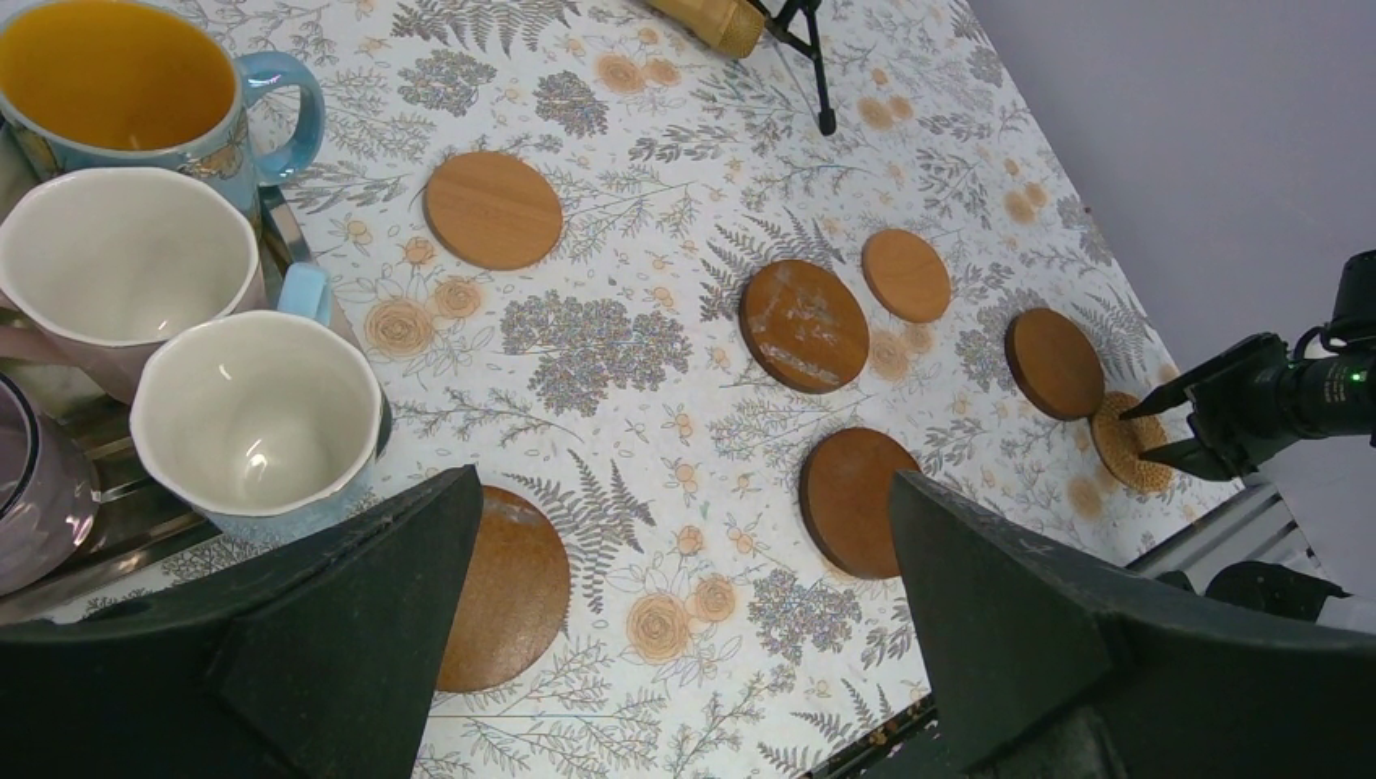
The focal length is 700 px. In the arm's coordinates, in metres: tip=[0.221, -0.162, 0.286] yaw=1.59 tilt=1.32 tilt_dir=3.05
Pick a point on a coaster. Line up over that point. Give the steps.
Coaster: pixel (805, 328)
Going straight down, the gripper lands at: (492, 619)
Error right in the picture ≈ 0.204 m
Error up in the picture ≈ 0.220 m
Picture right, in the arm's axes = (cos(yaw), sin(yaw)) = (cos(1.59), sin(1.59)) = (-0.019, 1.000)
Picture up, in the arm's axes = (-sin(yaw), cos(yaw)) = (-1.000, -0.019)
Move = error right · picture right + error up · picture up = 0.204 · (-0.019, 1.000) + 0.220 · (-1.000, -0.019) = (-0.224, 0.200) m
Goal = tip + move = (0.221, -0.162) + (-0.224, 0.200) = (-0.003, 0.038) m
Distance to move = √((-0.224)² + 0.200²) = 0.300 m
Lined up already (within 0.02 m)? 0.300 ≥ 0.02, so no
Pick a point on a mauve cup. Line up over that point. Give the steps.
Mauve cup: pixel (44, 466)
Going straight down, the gripper lands at: (492, 619)
Error right in the picture ≈ -0.185 m
Error up in the picture ≈ 0.040 m
Picture right, in the arm's axes = (cos(yaw), sin(yaw)) = (cos(1.59), sin(1.59)) = (-0.019, 1.000)
Picture up, in the arm's axes = (-sin(yaw), cos(yaw)) = (-1.000, -0.019)
Move = error right · picture right + error up · picture up = -0.185 · (-0.019, 1.000) + 0.040 · (-1.000, -0.019) = (-0.036, -0.186) m
Goal = tip + move = (0.221, -0.162) + (-0.036, -0.186) = (0.185, -0.348) m
Distance to move = √((-0.036)² + (-0.186)²) = 0.189 m
Lined up already (within 0.02 m)? 0.189 ≥ 0.02, so no
